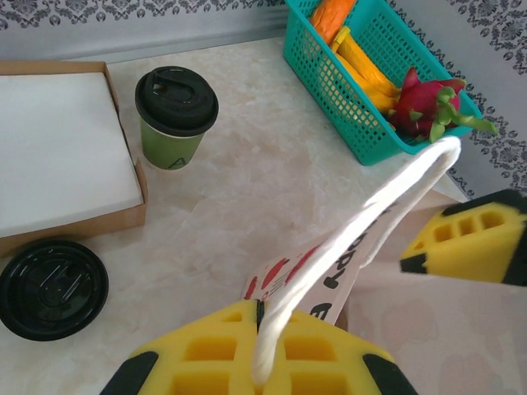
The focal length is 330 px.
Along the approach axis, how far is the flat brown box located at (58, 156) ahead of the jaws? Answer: about 26.0 cm
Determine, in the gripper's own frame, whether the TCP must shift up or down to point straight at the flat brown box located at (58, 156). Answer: down
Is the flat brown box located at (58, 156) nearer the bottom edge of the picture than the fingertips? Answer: no
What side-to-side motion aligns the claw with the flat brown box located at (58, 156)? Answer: 21.8 cm to the left
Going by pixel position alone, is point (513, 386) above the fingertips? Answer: no
